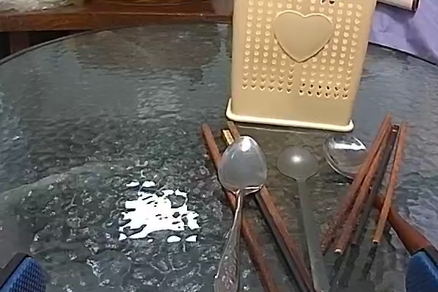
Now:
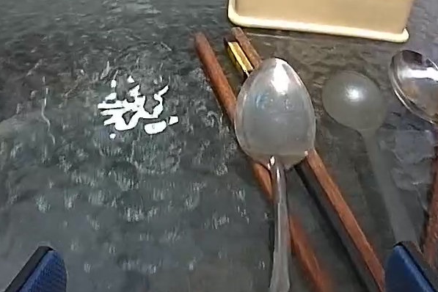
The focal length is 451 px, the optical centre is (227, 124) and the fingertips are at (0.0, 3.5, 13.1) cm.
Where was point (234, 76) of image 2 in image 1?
[223, 149]
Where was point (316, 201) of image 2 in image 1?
[261, 211]
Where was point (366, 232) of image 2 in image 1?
[289, 230]
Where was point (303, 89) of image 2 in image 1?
[260, 151]
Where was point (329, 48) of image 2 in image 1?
[291, 135]
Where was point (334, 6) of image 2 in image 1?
[296, 107]
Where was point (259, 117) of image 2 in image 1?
[232, 166]
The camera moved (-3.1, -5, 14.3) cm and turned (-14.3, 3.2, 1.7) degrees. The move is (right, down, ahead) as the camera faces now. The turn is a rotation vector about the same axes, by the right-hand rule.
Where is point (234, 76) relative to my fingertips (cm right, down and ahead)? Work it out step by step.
In image 1: (223, 149)
Lens distortion: small
With the camera's turn undone = (223, 149) rotated by (14.3, -3.2, -1.7) degrees = (196, 36)
Disparity in y = 36 - 76 = -40 px
Pixels from centre = 36 - 124 = -88 px
Depth = (focal length * move down - pixels from centre * move ahead) / disparity = (451 * (-5) - (-88) * 14.3) / (-40) = (-2255 - (-1258.4)) / (-40) = -996.6 / (-40) = 24.9 cm
Right of the camera = (x - centre x) * depth / focal length = (234 - 227) * 24.9 / 451 = 0.4 cm
Down from the camera = (y - centre y) * depth / focal length = (76 - 124) * 24.9 / 451 = -2.7 cm
From the fingertips = (right, down, depth) - fingertips = (0.4, -2.7, 24.9) - (0.0, 3.5, 13.1) = (0.4, -6.2, 11.8) cm
Between the fingers? no
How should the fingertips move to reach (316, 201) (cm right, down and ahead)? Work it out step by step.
In image 1: (261, 211)
Lens distortion: small
With the camera's turn undone = (261, 211) rotated by (14.3, -3.2, -1.7) degrees = (236, 97)
Disparity in y = 97 - 201 = -104 px
Pixels from centre = 97 - 124 = -27 px
Depth = (focal length * move down - pixels from centre * move ahead) / disparity = (451 * (-5) - (-27) * 14.3) / (-104) = (-2255 - (-386.1)) / (-104) = -1868.9 / (-104) = 18.0 cm
Right of the camera = (x - centre x) * depth / focal length = (316 - 227) * 18.0 / 451 = 3.6 cm
Down from the camera = (y - centre y) * depth / focal length = (201 - 124) * 18.0 / 451 = 3.1 cm
From the fingertips = (right, down, depth) - fingertips = (3.6, 3.1, 18.0) - (0.0, 3.5, 13.1) = (3.6, -0.4, 4.9) cm
Between the fingers? no
